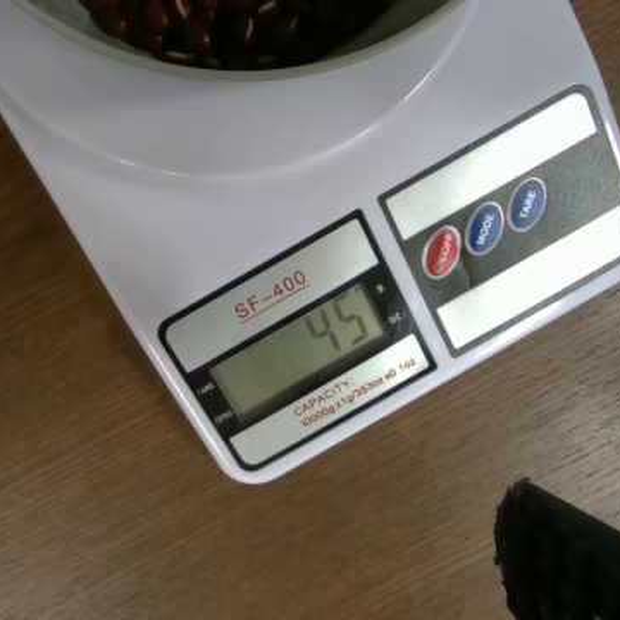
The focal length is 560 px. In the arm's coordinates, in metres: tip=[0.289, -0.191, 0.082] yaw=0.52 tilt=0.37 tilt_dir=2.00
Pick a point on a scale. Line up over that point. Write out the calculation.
Scale: pixel (345, 216)
Spot straight below the gripper: (234, 403)
Offset right in the image ≈ 0.032 m
Offset up in the image ≈ 0.056 m
Image right, in the arm's axes = (cos(yaw), sin(yaw)) = (cos(0.52), sin(0.52)) = (0.868, 0.497)
Image up, in the arm's axes = (-sin(yaw), cos(yaw)) = (-0.497, 0.868)
Move = offset right × image right + offset up × image up = 0.032 × (0.868, 0.497) + 0.056 × (-0.497, 0.868) = (0.000, 0.065) m
Goal = tip + move = (0.289, -0.191) + (0.000, 0.065) = (0.289, -0.126) m
Length of the move = √(0.000² + 0.065²) = 0.065 m
Lined up before moving (within 0.02 m)? 0.065 ≥ 0.02, so no
